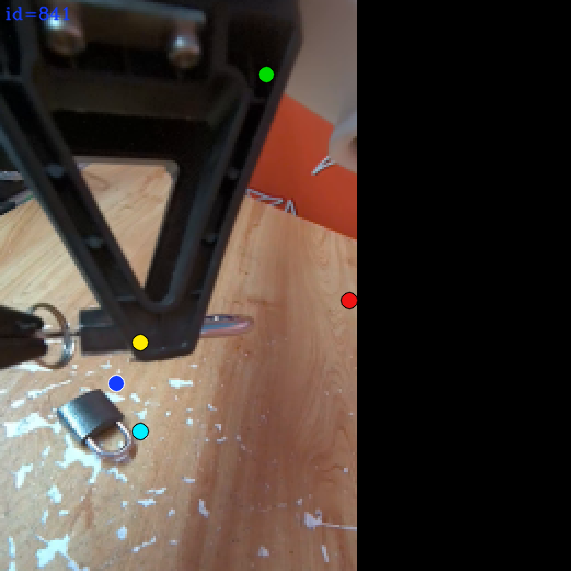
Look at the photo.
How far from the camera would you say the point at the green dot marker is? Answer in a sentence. It's 8.2 centimetres away.
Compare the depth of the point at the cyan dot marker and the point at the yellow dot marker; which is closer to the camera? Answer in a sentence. I'd say the point at the yellow dot marker.
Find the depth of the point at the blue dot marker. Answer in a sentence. It's roughly 27.5 centimetres from the lens.
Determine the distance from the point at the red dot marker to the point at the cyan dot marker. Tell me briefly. About 35.6 centimetres.
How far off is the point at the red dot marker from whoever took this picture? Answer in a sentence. I'd estimate 47.7 centimetres.
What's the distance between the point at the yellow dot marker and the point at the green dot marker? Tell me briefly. Approximately 6.7 centimetres.
